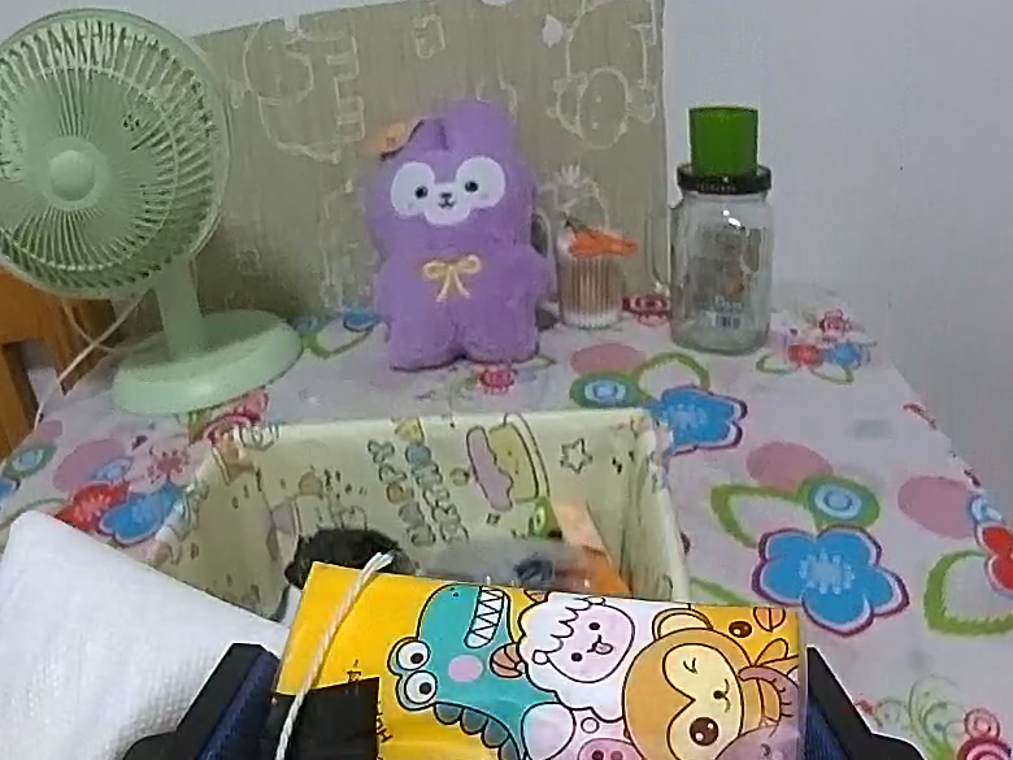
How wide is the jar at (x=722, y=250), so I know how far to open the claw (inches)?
3.0 inches.
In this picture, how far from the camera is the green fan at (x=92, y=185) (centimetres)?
45.4 centimetres.
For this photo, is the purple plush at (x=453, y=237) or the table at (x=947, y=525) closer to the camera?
The table.
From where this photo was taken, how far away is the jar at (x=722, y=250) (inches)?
22.3 inches.
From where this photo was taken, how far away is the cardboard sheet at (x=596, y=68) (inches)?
24.7 inches.
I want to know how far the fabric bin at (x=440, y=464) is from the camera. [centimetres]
35.2 centimetres.
